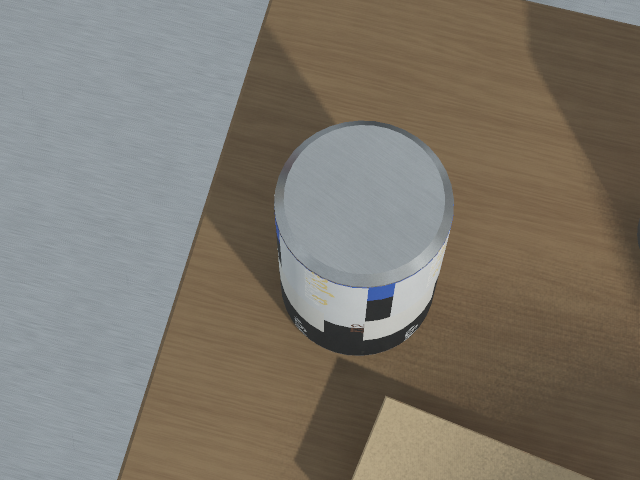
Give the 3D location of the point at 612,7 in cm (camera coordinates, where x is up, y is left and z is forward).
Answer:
(29.1, -36.6, 167.9)

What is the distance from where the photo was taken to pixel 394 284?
0.54 m

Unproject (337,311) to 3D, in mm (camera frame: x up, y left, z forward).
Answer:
(-31, -7, 575)

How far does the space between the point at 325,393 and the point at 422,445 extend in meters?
0.06

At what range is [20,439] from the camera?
1486mm

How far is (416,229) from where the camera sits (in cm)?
54.4

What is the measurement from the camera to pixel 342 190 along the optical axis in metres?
0.55

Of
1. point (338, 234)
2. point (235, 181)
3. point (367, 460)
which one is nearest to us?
point (338, 234)

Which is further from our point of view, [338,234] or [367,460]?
[367,460]

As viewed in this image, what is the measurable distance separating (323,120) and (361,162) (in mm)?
133

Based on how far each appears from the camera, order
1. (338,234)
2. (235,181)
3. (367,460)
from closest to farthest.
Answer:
(338,234) → (367,460) → (235,181)

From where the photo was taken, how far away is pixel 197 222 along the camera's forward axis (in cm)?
157.7

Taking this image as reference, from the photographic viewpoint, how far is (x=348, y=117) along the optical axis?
68.3 cm

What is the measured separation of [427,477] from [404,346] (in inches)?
3.02

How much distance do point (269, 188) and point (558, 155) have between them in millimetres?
146

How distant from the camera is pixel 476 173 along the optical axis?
0.67 meters

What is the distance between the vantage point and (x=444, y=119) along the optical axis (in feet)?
2.24

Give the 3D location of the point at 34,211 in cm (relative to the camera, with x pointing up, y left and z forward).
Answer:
(3.4, 33.6, 158.2)

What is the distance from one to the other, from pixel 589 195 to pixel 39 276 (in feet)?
3.28

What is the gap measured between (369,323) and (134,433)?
0.417 ft

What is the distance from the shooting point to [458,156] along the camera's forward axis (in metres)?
0.68

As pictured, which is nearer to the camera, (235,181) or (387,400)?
(387,400)

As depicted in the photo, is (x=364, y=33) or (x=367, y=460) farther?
(x=364, y=33)
